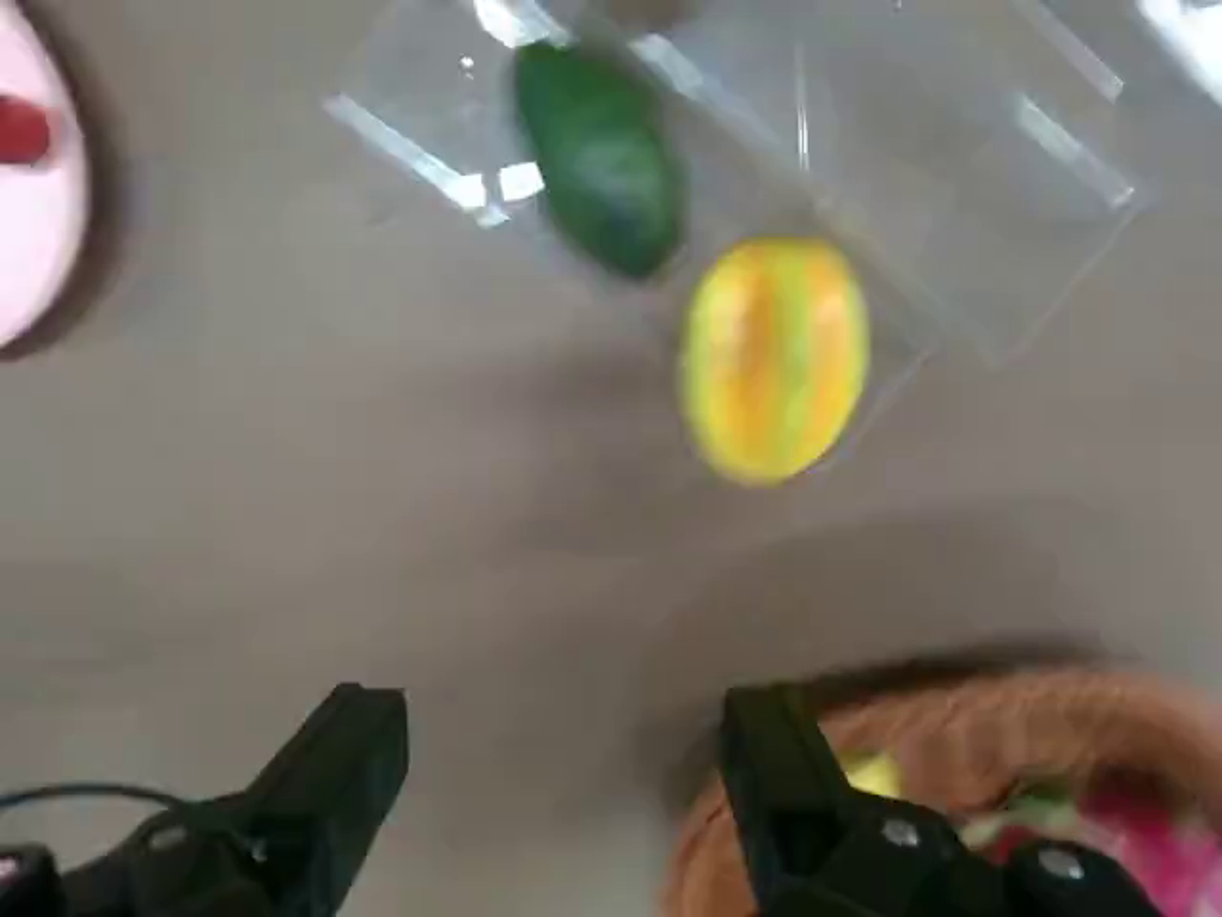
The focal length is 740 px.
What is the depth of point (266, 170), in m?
0.35
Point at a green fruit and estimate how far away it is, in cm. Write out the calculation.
Pixel: (602, 159)
Edges: (566, 47), (645, 278)
Size in pixels = sqrt((645 - 566)^2 + (278 - 47)^2) = 244 px
True size ≈ 9.1 cm
Distance = focal length * true size / size in pixels = 740 * 9.1 / 244 = 27.6 cm
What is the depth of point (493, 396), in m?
0.39
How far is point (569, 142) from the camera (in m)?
0.28
